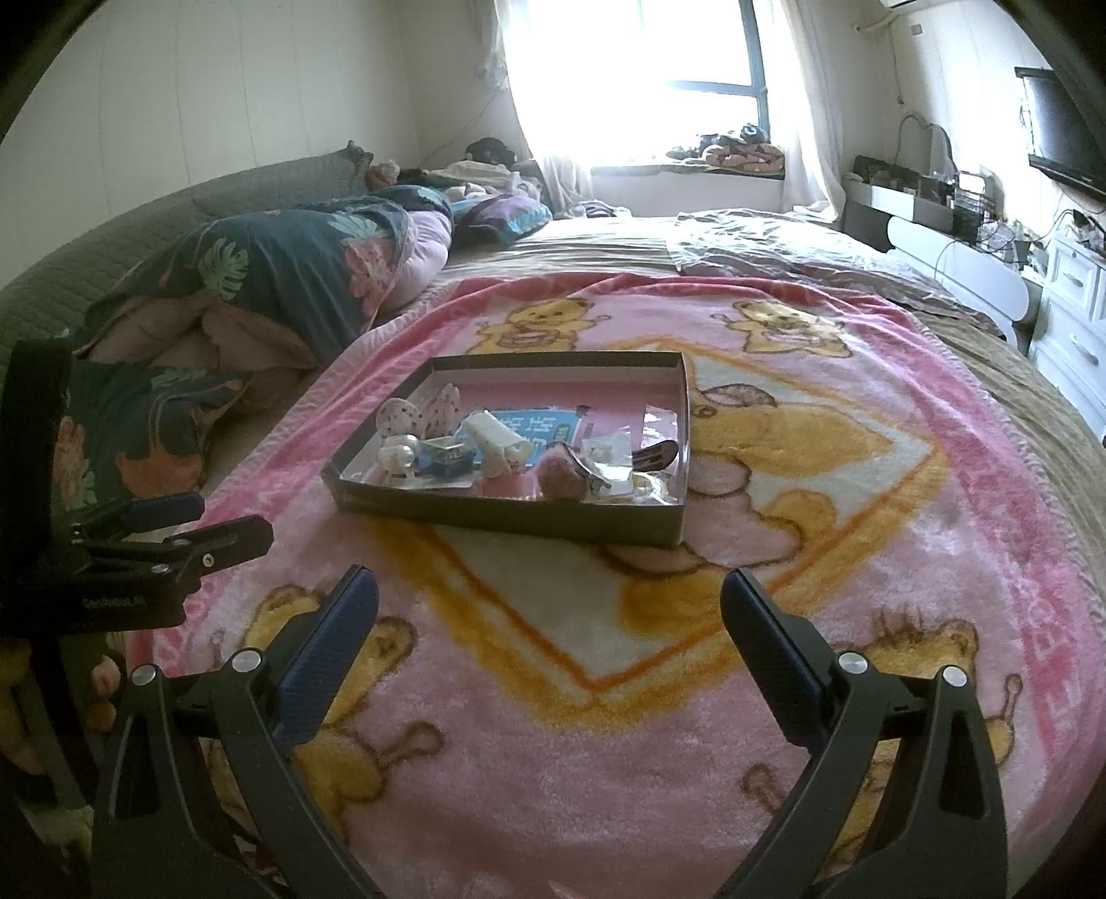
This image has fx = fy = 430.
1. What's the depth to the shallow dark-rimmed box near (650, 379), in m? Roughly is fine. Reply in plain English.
The z-distance from the camera to the shallow dark-rimmed box near (650, 379) is 0.44m.
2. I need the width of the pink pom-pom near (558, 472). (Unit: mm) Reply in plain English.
From the image, the width of the pink pom-pom near (558, 472) is estimated at 30mm.
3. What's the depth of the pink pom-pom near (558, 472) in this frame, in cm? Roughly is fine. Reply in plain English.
The distance from the camera to the pink pom-pom near (558, 472) is 27cm.
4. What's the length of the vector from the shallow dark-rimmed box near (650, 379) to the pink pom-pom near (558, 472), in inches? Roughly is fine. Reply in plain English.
The shallow dark-rimmed box near (650, 379) and the pink pom-pom near (558, 472) are 9in apart.
